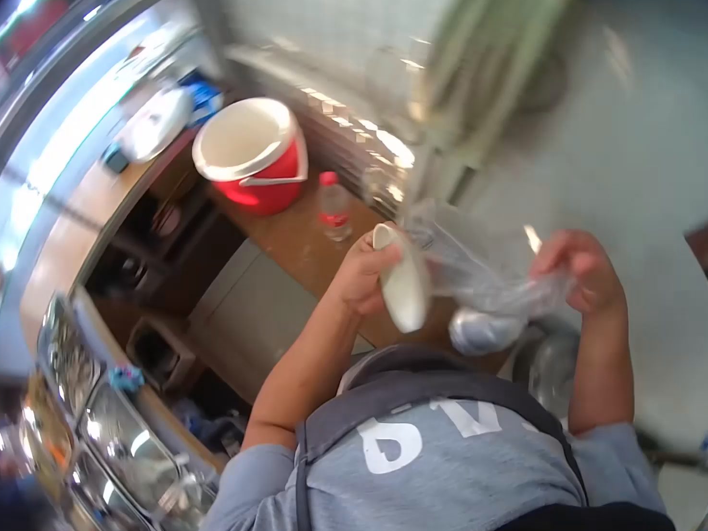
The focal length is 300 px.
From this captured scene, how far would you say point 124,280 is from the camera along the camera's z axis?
84.6 cm

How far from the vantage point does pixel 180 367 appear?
2.898ft

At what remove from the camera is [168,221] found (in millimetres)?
978

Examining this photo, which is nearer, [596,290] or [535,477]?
[535,477]

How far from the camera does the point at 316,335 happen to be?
33.4cm

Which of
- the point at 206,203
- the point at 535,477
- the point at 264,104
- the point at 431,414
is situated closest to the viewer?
the point at 535,477

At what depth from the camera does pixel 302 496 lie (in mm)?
160

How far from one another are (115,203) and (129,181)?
0.359 feet

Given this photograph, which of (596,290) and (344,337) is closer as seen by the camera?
(596,290)

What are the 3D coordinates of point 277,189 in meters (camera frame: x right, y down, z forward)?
(-0.227, -0.229, 0.844)

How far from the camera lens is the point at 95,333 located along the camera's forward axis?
558 mm

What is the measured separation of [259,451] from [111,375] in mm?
513

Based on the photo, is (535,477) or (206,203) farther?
(206,203)

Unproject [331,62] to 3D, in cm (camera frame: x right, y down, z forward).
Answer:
(-4.8, -41.9, 50.1)

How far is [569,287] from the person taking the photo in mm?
213

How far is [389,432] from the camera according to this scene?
182mm

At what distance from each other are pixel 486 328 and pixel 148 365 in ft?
3.53

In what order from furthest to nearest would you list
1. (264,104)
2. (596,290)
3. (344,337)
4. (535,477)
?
(264,104), (344,337), (596,290), (535,477)

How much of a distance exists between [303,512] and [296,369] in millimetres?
183

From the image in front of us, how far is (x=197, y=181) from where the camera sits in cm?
99.7

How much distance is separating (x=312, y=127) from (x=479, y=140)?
0.60m

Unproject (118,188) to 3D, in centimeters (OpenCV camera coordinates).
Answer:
(-77.3, -27.3, 71.9)

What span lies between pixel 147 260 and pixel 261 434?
0.97m
